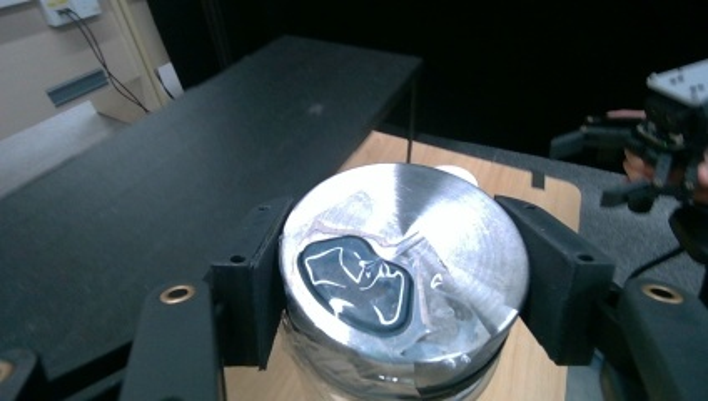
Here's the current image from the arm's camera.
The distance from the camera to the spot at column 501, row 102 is 1230 mm.
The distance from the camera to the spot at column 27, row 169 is 1651 mm.
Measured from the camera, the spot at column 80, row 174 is 327 mm away.
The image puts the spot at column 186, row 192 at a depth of 302 mm.
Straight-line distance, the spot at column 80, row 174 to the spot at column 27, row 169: 1821 mm.
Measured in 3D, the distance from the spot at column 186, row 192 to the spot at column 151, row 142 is 100 mm.
